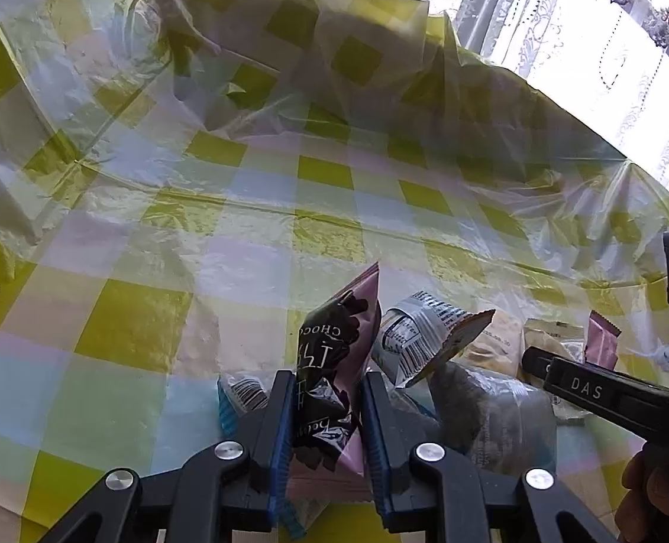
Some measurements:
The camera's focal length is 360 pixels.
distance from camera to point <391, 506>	6.3 centimetres
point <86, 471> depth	11.1 centimetres
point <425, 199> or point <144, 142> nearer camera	point <144, 142>
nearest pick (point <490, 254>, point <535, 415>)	point <535, 415>
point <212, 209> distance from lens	26.5 centimetres
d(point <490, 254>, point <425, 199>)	9.3 centimetres
